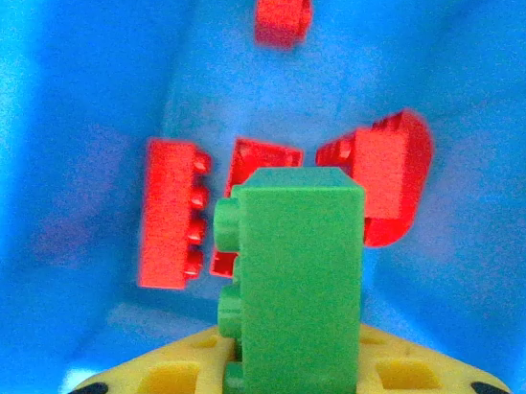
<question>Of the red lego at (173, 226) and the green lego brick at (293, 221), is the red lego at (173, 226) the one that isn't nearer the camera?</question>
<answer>Yes.</answer>
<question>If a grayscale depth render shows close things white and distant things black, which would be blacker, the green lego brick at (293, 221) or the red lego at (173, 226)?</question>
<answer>The red lego.</answer>
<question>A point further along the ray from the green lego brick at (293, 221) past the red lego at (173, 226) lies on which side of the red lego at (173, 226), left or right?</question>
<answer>Left.</answer>
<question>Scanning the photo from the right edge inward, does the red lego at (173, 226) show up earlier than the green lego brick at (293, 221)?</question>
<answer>No.</answer>
